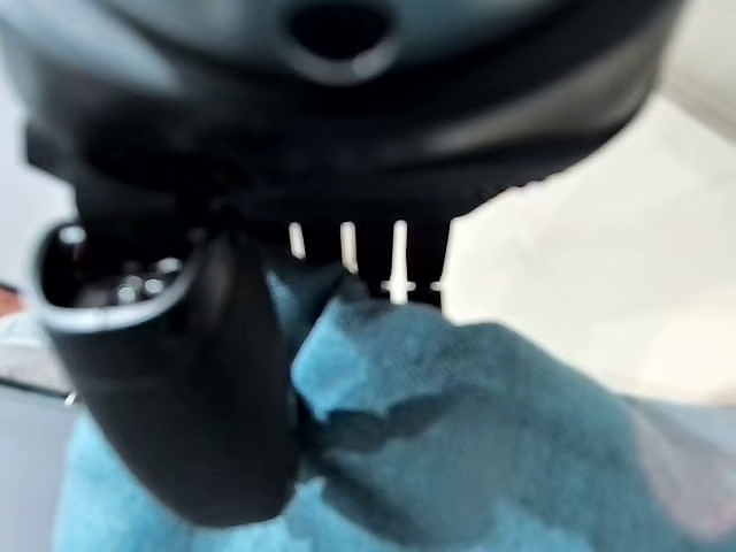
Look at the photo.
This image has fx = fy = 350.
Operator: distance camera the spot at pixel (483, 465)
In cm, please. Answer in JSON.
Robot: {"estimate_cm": 9.0}
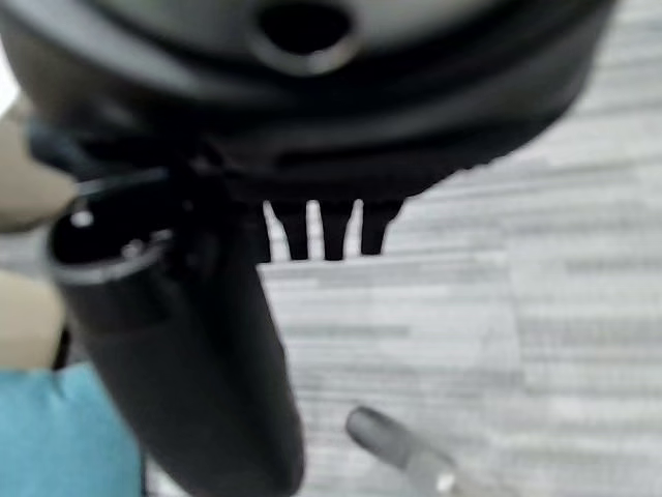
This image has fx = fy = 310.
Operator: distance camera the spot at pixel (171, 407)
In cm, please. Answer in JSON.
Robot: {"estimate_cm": 7.5}
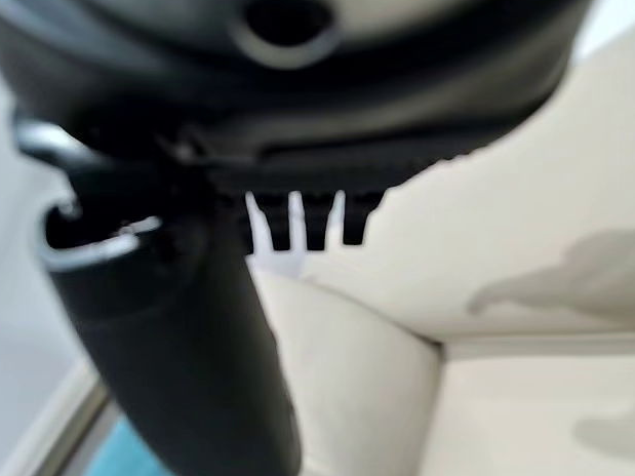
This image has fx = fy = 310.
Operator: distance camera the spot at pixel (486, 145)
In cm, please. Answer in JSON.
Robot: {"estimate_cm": 6.2}
